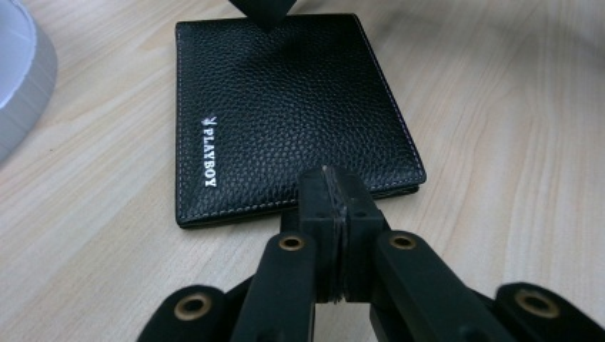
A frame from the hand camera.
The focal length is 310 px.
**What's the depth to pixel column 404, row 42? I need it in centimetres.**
20.2 cm.

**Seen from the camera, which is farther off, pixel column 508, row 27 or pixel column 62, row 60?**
Pixel column 508, row 27.

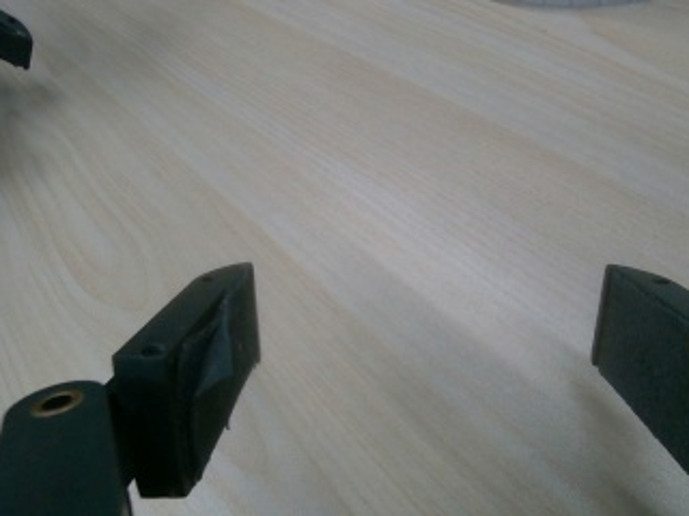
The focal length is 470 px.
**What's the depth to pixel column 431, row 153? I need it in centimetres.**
16.2 cm.

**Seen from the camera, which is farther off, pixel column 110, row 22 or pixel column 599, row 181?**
Pixel column 110, row 22.

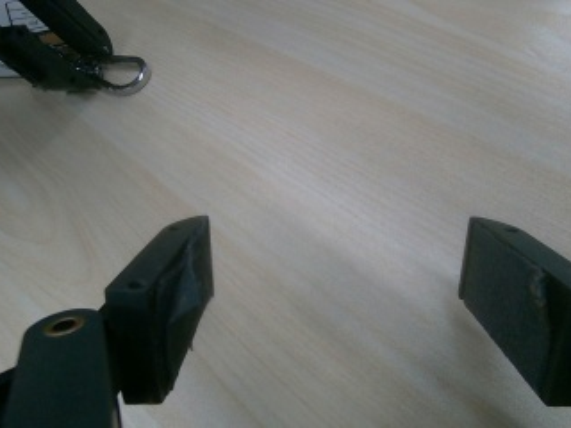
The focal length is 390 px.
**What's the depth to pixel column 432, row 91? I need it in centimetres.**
15.1 cm.

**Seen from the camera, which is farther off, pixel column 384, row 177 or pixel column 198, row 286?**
Pixel column 384, row 177.

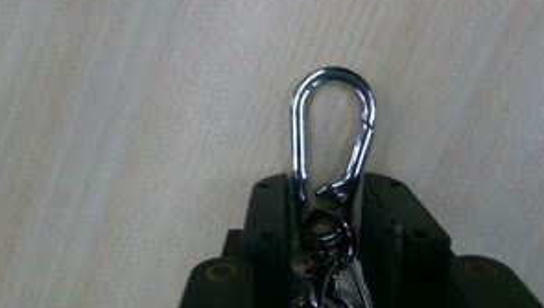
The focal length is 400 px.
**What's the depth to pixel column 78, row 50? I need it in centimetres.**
11.4 cm.

